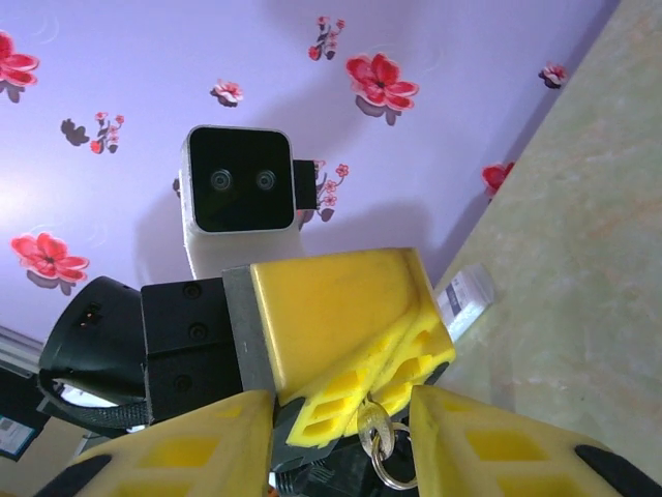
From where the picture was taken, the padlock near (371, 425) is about 11.6 centimeters away.
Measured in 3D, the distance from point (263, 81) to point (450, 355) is 58.8 centimeters.
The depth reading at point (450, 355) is 10.5 centimeters.
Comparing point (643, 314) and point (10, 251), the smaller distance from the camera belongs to point (643, 314).
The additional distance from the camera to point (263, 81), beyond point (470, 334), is 12.1 centimeters.
